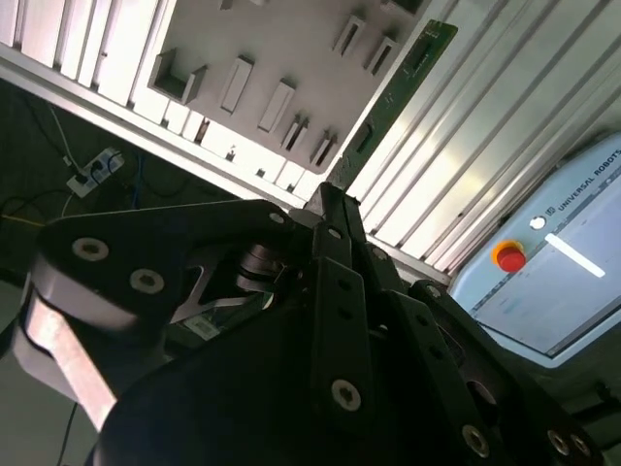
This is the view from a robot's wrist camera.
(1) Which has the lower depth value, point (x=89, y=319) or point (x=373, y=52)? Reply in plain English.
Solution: Closer: point (x=89, y=319)
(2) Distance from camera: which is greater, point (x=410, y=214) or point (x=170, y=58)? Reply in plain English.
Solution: Point (x=410, y=214) is further.
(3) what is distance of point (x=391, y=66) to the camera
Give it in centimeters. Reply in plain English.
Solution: The depth is 38.4 cm.
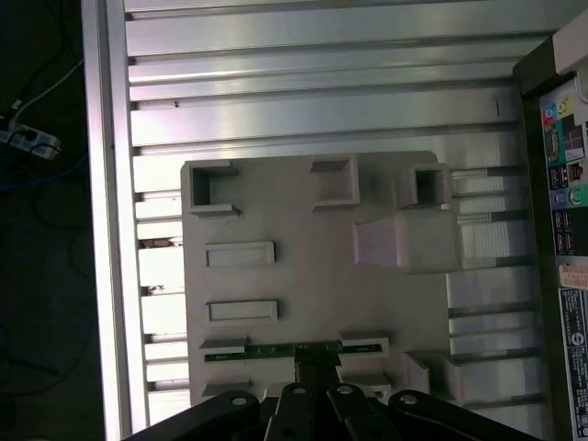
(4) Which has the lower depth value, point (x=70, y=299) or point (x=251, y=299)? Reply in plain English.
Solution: Closer: point (x=251, y=299)
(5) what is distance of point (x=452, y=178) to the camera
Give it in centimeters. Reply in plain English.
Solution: The depth is 31.4 cm.
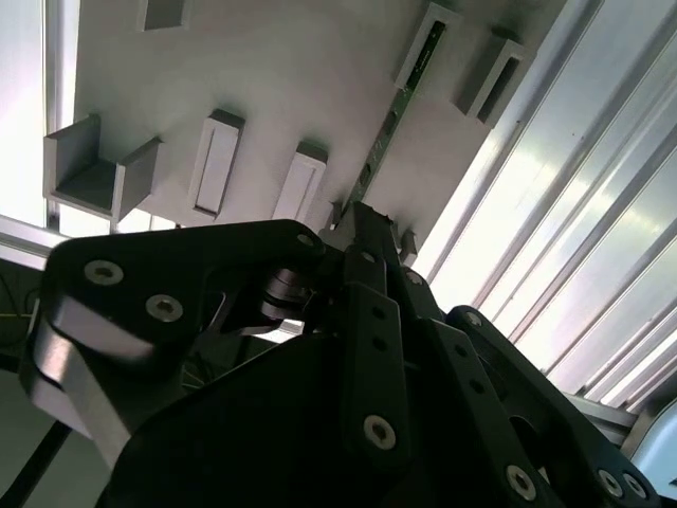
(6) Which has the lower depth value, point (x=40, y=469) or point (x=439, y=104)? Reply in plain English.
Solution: Closer: point (x=439, y=104)
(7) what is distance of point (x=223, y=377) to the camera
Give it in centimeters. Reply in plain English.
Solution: The depth is 7.2 cm.
